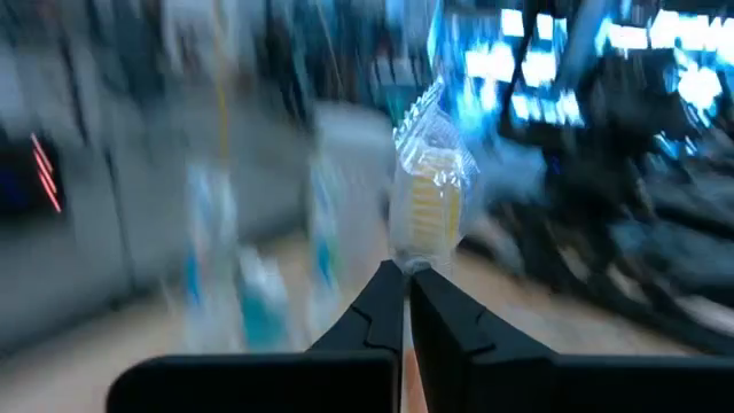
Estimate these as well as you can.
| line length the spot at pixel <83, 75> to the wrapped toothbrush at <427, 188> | 132.8 inches. |
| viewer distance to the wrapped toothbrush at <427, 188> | 4.6 inches. |
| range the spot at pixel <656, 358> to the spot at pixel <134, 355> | 17.0 inches. |
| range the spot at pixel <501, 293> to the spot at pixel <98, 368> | 19.9 inches. |
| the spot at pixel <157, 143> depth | 111.6 inches. |
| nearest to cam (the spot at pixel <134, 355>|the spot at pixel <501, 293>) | The spot at pixel <134, 355>. |
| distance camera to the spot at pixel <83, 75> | 102.9 inches. |
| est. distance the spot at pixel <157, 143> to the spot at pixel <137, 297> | 111.6 inches. |
